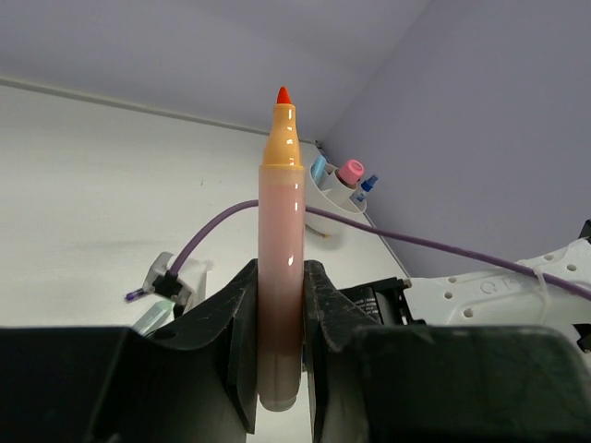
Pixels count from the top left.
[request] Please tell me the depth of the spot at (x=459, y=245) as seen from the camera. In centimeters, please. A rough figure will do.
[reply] The distance from the camera to the spot at (x=459, y=245) is 85 cm.
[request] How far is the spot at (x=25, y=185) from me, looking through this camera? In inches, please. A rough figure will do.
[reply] From the viewpoint of this photo, the spot at (x=25, y=185) is 18 in away.
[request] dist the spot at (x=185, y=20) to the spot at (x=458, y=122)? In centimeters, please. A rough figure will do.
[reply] The straight-line distance between the spot at (x=185, y=20) and the spot at (x=458, y=122) is 63 cm.
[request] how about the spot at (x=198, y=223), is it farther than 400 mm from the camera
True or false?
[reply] true
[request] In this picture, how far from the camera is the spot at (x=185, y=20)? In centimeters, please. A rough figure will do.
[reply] The range from the camera to the spot at (x=185, y=20) is 67 cm.
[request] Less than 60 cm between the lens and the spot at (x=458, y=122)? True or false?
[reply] false
